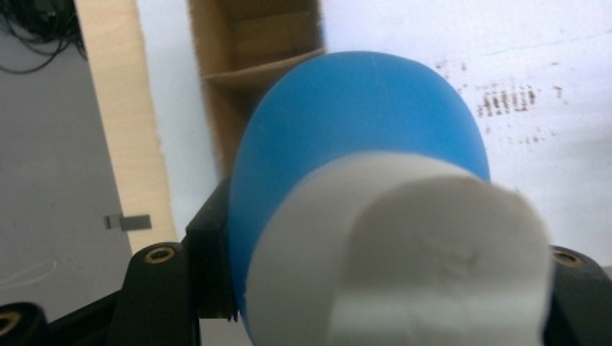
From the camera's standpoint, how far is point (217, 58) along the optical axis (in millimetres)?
285

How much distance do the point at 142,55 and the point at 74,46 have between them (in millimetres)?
809

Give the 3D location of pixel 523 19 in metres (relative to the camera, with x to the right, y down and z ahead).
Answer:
(0.269, -0.189, 0.381)

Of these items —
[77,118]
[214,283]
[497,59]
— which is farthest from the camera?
[77,118]

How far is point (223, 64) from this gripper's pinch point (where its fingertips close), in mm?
238

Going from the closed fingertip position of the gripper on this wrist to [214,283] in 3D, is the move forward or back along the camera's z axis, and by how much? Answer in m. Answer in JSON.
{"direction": "back", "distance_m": 0.029}

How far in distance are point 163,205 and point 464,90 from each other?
422mm

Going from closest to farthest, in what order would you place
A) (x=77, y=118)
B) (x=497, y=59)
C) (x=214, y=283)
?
(x=214, y=283), (x=497, y=59), (x=77, y=118)

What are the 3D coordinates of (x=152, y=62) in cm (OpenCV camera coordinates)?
(-19.6, -14.1, 39.9)

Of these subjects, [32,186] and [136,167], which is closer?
[136,167]

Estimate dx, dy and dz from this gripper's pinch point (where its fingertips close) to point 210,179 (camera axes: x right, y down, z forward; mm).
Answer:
(-136, 3, 300)

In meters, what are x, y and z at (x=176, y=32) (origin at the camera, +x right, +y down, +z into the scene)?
(-0.162, -0.178, 0.395)

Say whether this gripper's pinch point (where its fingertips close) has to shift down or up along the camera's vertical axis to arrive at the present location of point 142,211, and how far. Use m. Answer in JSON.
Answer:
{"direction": "down", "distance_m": 0.046}

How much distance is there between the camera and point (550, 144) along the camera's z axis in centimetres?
39.8

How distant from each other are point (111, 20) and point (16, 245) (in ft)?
3.409

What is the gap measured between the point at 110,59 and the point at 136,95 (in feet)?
0.183

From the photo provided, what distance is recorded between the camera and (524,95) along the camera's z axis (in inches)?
15.41

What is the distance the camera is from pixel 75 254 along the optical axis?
102.2 centimetres

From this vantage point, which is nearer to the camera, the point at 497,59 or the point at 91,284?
the point at 497,59

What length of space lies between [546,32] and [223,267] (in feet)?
1.580

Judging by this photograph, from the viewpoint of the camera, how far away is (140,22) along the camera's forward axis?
39.5cm

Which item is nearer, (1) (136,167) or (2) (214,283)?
(2) (214,283)

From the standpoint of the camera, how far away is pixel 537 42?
0.384 metres

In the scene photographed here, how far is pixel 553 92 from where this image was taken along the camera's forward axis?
1.281 ft

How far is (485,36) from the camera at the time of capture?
0.385 metres

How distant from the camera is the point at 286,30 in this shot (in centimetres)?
38.4

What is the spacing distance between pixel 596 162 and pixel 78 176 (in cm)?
125.3
